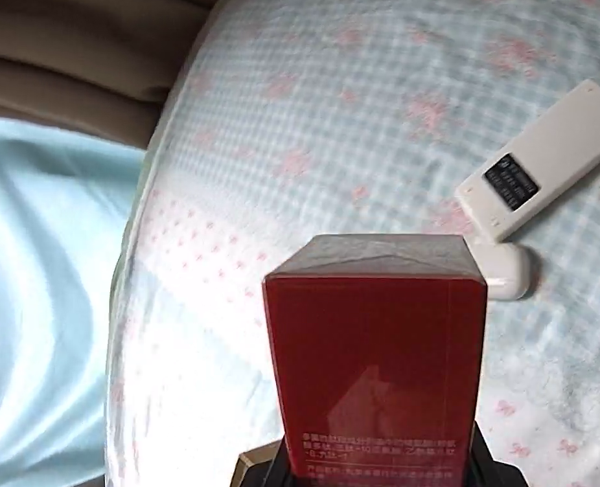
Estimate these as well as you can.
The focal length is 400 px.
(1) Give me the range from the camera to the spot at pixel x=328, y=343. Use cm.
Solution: 8
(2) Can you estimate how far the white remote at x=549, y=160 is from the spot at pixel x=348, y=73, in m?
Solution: 0.24
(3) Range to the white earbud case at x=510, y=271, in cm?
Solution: 27
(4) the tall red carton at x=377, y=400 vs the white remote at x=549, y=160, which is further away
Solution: white remote
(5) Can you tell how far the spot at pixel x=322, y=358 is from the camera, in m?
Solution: 0.08
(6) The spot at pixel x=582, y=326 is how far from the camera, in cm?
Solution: 23
